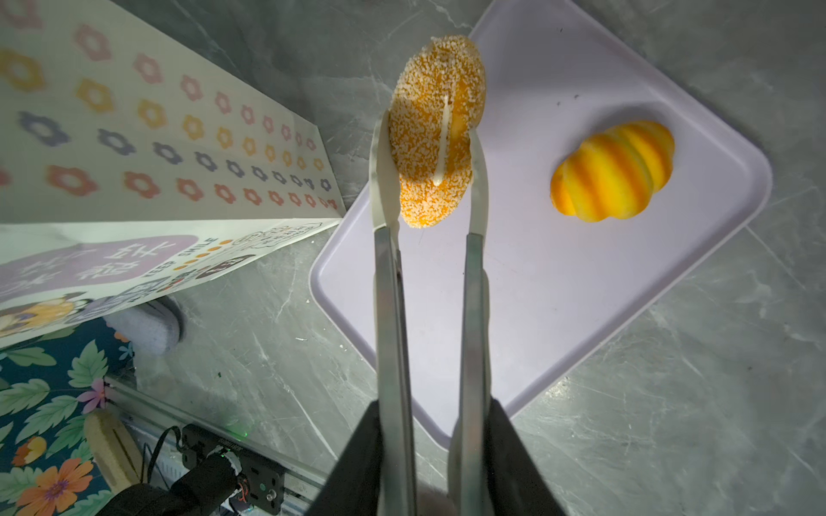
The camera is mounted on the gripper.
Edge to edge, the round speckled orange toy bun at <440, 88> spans 4.6 centimeters.
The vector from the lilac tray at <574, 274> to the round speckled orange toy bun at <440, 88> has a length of 20.4 centimeters.
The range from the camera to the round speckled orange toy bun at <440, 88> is 14.8 centimeters.
